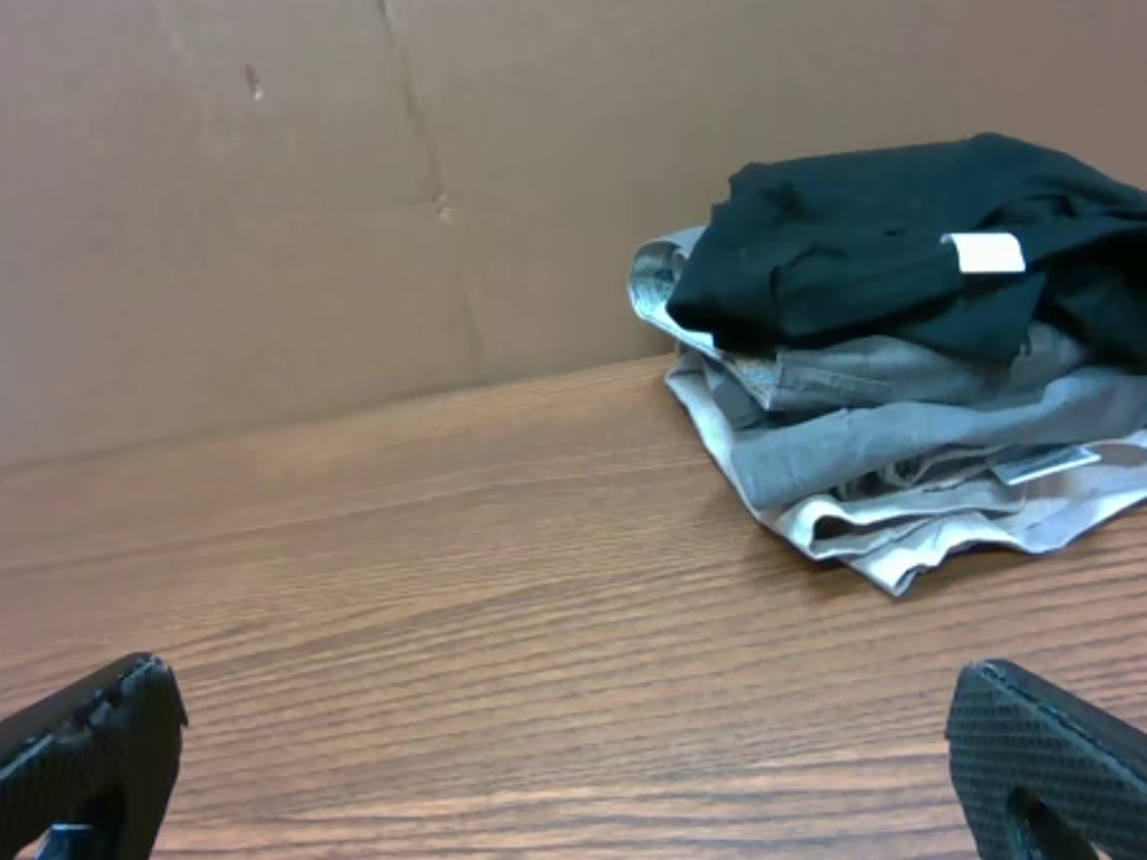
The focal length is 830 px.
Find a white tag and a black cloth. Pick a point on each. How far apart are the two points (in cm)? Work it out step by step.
White tag: pixel (990, 249), depth ≈ 35.3 cm
Black cloth: pixel (820, 267), depth ≈ 37.1 cm
Gap in the image plane ≈ 6.9 cm
Depth gap = 37.1 - 35.3 = 1.8 cm
Distance = √(gap in the image plane² + depth gap²) = √(6.9² + 1.8²) = 7.1 cm
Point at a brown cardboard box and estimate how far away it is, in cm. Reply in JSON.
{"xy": [191, 188], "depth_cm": 58.6}
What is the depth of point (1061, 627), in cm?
32.1
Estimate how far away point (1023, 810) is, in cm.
8.2
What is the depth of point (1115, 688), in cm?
29.2
